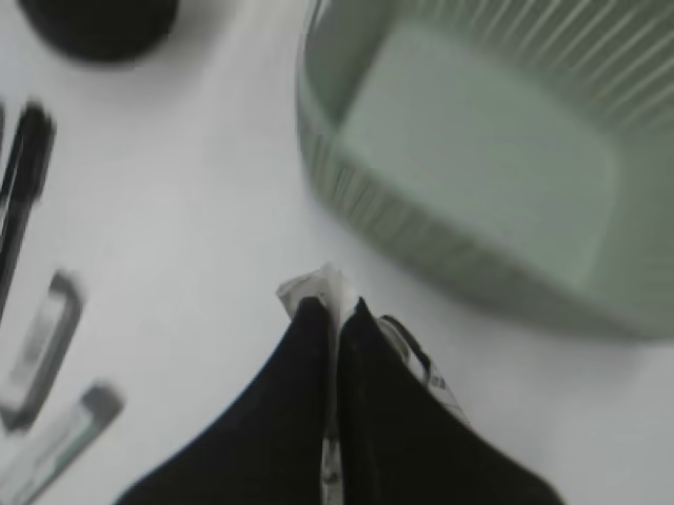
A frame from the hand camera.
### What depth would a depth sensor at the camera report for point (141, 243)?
It's about 256 millimetres away.

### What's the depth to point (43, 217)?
250 millimetres, roughly.

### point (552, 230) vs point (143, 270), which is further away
Point (552, 230).

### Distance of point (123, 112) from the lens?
Roughly 269 millimetres from the viewpoint.

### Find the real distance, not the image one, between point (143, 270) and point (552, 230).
235 millimetres or so.

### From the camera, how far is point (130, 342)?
The camera is 244 millimetres from point (130, 342).

